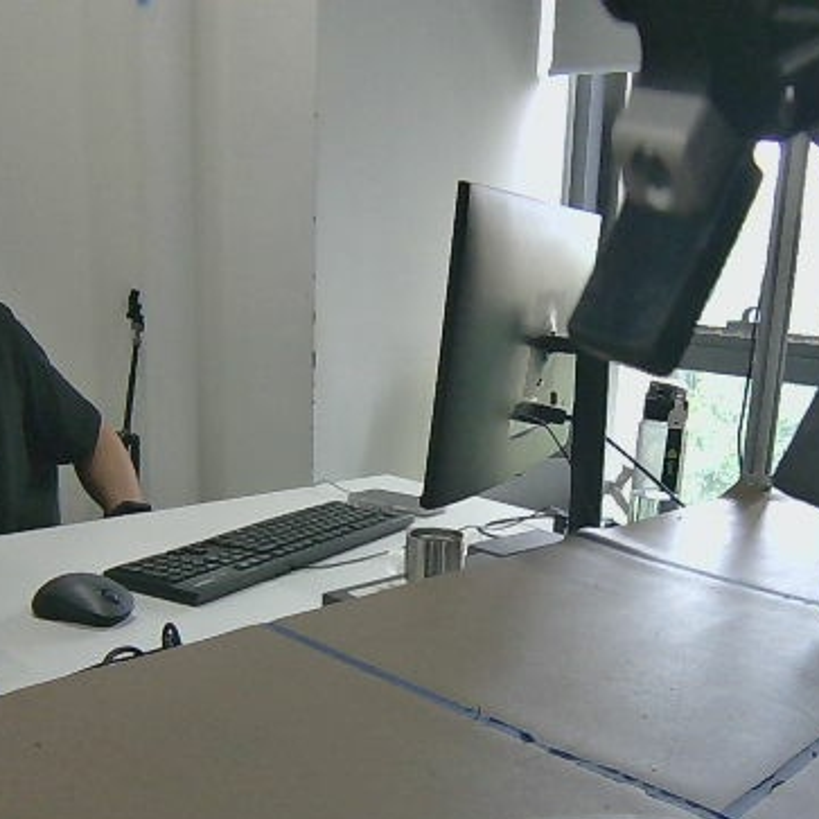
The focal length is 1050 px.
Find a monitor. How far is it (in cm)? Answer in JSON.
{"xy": [522, 253], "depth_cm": 112.7}
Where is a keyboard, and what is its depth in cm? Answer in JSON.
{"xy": [197, 574], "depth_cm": 117.5}
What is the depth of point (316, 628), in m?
0.81
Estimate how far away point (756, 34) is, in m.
0.25
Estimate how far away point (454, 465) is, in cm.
107.1
